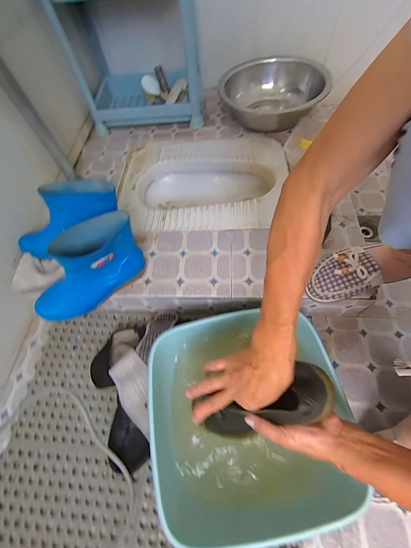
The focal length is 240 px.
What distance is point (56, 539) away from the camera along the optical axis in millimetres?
426

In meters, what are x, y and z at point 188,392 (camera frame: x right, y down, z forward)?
(-0.027, 0.185, 0.376)

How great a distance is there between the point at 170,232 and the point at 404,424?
0.60 meters

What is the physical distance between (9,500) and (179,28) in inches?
48.30

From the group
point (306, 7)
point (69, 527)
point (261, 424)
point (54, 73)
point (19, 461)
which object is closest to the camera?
point (261, 424)

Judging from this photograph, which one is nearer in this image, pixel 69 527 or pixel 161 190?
pixel 69 527

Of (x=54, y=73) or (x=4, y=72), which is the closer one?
(x=4, y=72)

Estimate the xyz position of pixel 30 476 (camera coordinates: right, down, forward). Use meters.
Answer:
(-0.342, 0.396, 0.471)

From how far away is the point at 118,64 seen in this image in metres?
0.88

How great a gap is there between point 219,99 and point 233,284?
29.17 inches

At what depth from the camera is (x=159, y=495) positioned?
36.5 centimetres

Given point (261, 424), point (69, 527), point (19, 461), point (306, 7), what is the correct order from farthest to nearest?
point (306, 7) > point (19, 461) > point (69, 527) > point (261, 424)

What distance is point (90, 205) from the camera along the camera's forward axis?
1.652ft

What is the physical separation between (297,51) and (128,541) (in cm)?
157.6

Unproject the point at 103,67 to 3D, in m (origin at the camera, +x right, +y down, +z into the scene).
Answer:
(-0.375, -0.759, 0.887)

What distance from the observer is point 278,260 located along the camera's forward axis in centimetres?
30.1

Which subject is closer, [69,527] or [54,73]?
[69,527]

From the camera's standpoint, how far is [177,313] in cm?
59.8

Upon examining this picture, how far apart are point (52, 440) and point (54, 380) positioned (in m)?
0.12

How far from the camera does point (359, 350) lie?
0.53 m

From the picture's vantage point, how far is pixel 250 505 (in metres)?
0.36

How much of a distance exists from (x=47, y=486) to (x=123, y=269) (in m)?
0.44

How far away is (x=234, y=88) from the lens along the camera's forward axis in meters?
0.86
